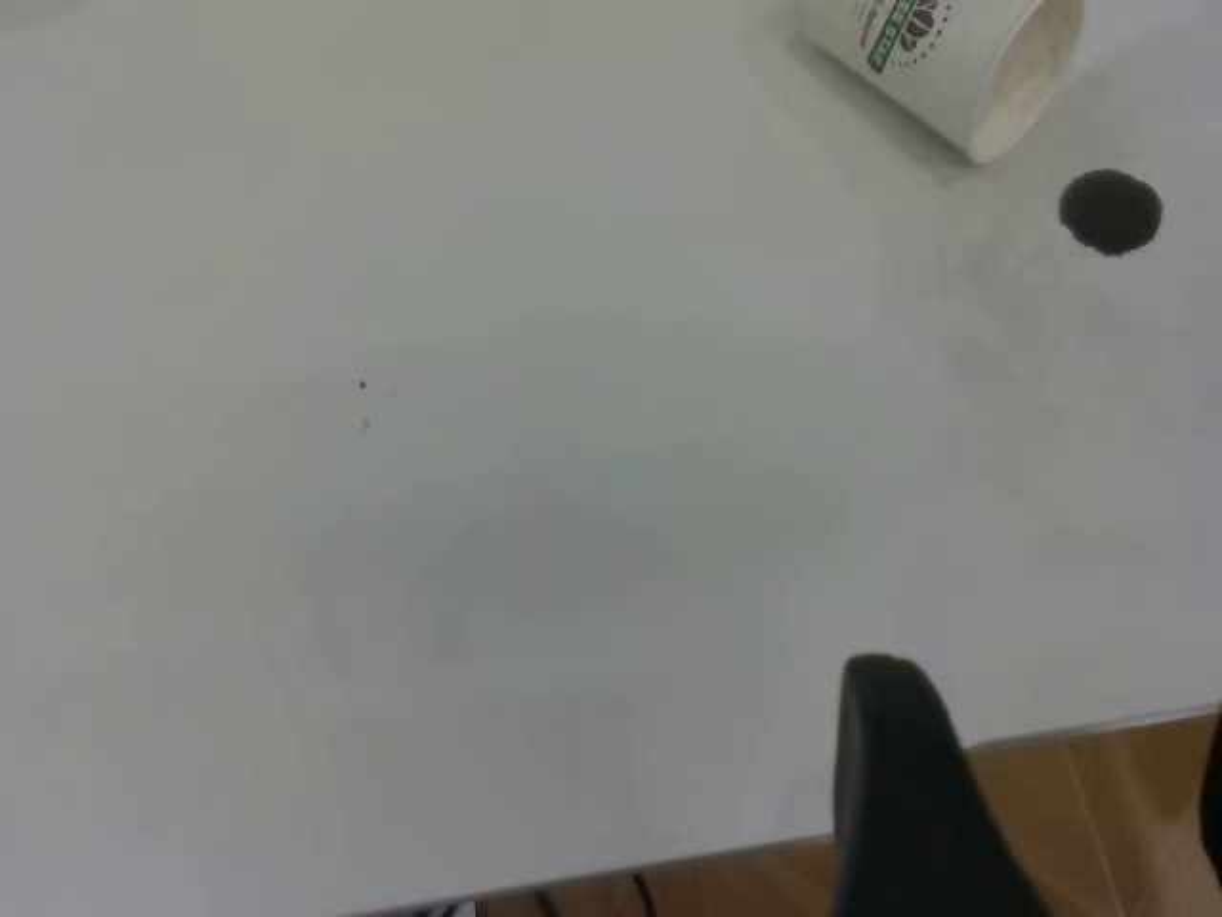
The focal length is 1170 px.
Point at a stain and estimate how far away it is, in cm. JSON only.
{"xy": [1112, 211], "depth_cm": 58.8}
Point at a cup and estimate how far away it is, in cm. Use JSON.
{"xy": [940, 62], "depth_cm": 55.2}
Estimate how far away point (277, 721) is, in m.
0.491
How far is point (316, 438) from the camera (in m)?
0.547
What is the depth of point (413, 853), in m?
0.467
